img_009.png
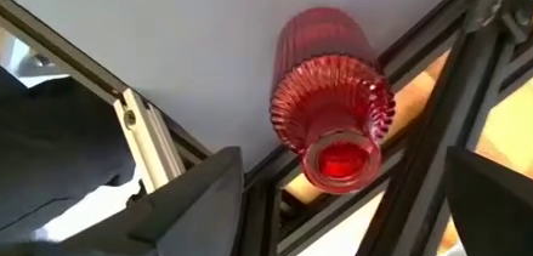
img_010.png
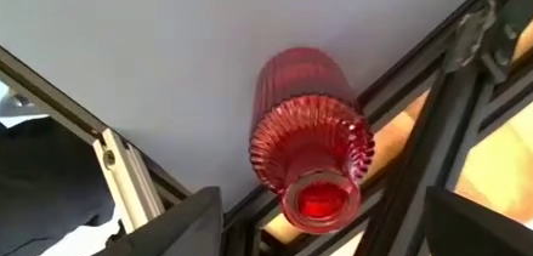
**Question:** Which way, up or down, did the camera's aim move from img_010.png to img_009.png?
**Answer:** Down.

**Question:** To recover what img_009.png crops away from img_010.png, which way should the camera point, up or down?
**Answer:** Up.

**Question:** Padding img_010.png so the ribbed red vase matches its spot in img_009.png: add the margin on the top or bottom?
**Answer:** Bottom.

